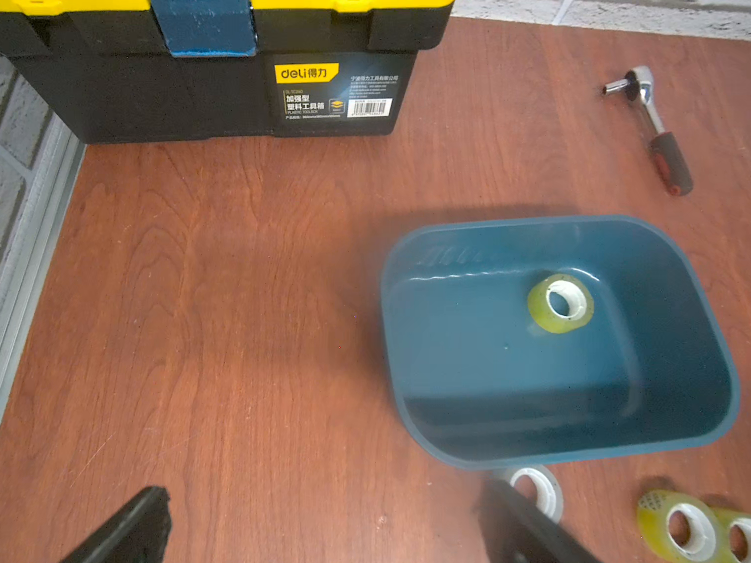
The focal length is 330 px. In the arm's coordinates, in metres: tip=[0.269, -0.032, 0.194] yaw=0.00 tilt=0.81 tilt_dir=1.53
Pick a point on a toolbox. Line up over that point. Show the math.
Toolbox: pixel (145, 70)
Going straight down, the gripper lands at: (319, 452)
Error right in the picture ~ -0.148 m
Error up in the picture ~ 0.279 m
Picture right, in the arm's axes = (cos(yaw), sin(yaw)) = (cos(0.00), sin(0.00)) = (1.000, 0.000)
Picture up, in the arm's axes = (-sin(yaw), cos(yaw)) = (0.000, 1.000)
Move = error right * picture right + error up * picture up = -0.148 * (1.000, 0.000) + 0.279 * (0.000, 1.000) = (-0.148, 0.279) m
New position = tip + move = (0.269, -0.032) + (-0.148, 0.279) = (0.121, 0.247) m
Distance to move = sqrt((-0.148)**2 + 0.279**2) = 0.316 m
Lined up to begin with (within 0.02 m)? 0.316 >= 0.02, so no
